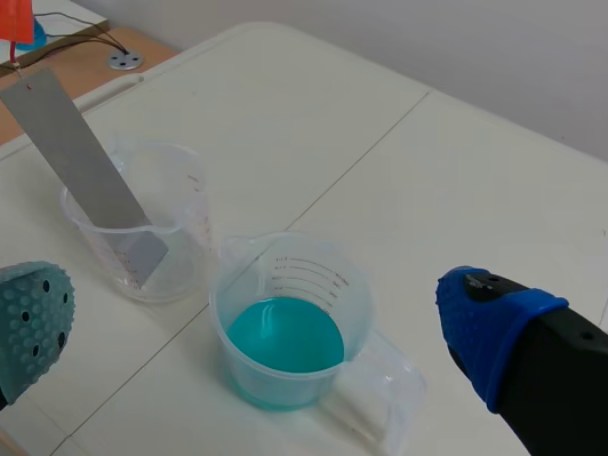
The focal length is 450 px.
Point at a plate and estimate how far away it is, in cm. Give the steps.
Location: (73, 154)
Endpoints: (18, 80), (148, 276)
Apparent size = √((148 - 18)² + (276 - 80)²) = 235 px
Real size ≈ 14.2 cm
Depth = focal length × real size / apparent size = 450 × 14.2 / 235 = 27.2 cm
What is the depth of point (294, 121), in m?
0.488
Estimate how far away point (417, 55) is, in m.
0.672
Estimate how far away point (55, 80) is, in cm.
27.1
